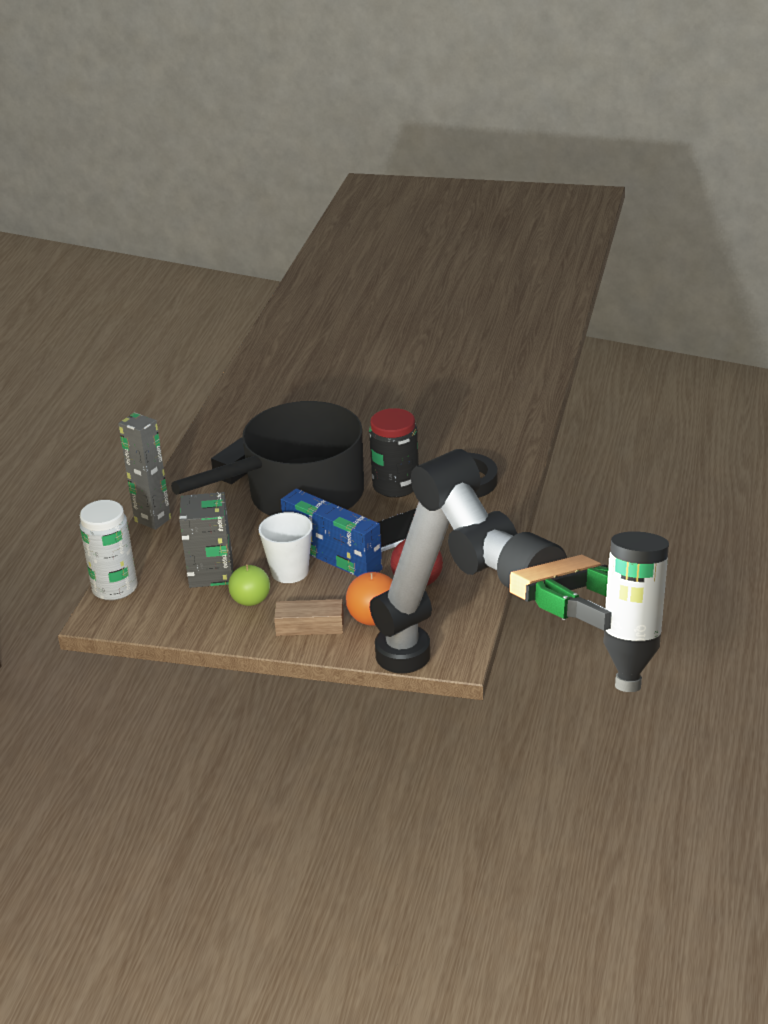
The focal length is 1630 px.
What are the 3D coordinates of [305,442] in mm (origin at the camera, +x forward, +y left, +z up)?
(2841, 137, 121)

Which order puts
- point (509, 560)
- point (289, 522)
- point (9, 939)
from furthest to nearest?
1. point (9, 939)
2. point (289, 522)
3. point (509, 560)

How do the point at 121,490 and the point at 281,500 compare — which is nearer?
the point at 281,500

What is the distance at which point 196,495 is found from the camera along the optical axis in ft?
8.356

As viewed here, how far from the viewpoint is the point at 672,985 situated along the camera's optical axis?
116.99 inches

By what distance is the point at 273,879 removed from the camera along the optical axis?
3.230 m

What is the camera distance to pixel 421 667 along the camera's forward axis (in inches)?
93.45

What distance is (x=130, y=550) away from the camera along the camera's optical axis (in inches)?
99.52

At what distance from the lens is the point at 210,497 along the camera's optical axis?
2.540 meters

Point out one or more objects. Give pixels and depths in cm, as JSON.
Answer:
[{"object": "box", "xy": [145, 470], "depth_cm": 263.8}]

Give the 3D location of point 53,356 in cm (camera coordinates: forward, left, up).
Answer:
(504.6, 102.1, 48.0)

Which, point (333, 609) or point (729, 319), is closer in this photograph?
point (333, 609)

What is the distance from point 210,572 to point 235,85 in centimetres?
288.4

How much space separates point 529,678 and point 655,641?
1846 mm

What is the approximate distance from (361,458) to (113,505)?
44.4 centimetres

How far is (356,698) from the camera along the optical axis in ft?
12.018

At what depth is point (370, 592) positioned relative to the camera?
242.2cm

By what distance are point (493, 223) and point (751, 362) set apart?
144.9 centimetres
